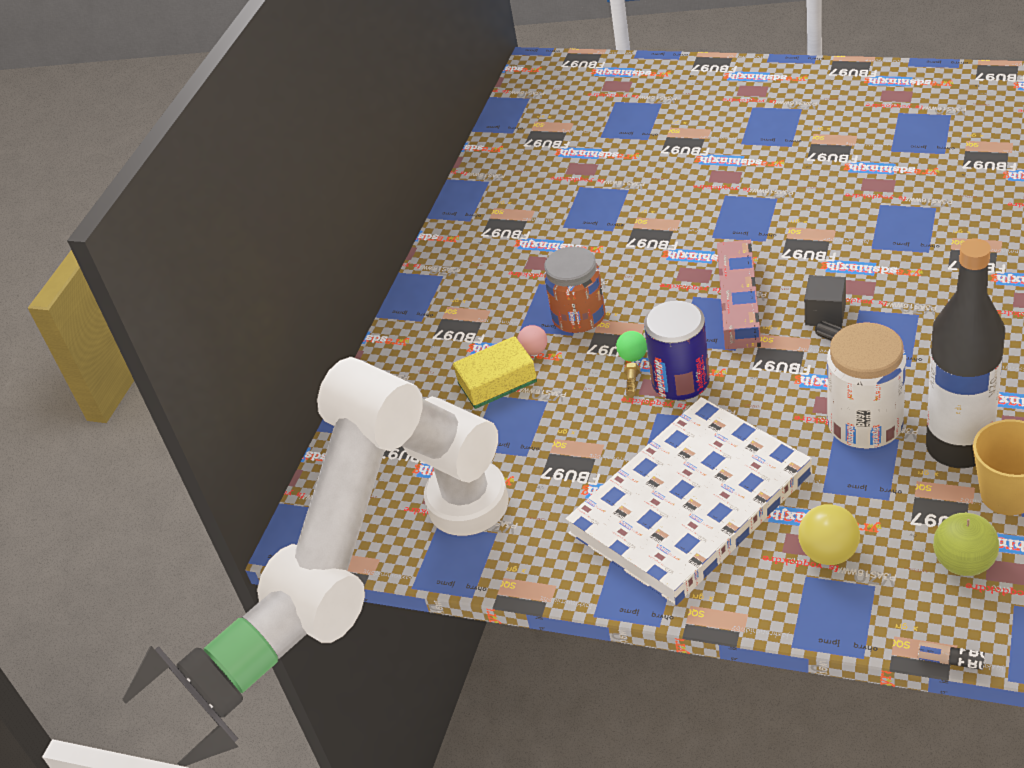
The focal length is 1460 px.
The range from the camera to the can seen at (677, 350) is 177 centimetres.
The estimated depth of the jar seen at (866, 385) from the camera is 165 centimetres.
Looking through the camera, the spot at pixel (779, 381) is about 183 centimetres away.
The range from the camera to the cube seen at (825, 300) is 185 centimetres.
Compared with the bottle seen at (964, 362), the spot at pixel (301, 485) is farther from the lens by 27 centimetres.
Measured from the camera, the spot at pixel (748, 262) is 194 centimetres away.
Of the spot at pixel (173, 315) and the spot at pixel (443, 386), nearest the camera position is the spot at pixel (173, 315).
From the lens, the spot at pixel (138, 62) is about 427 centimetres away.
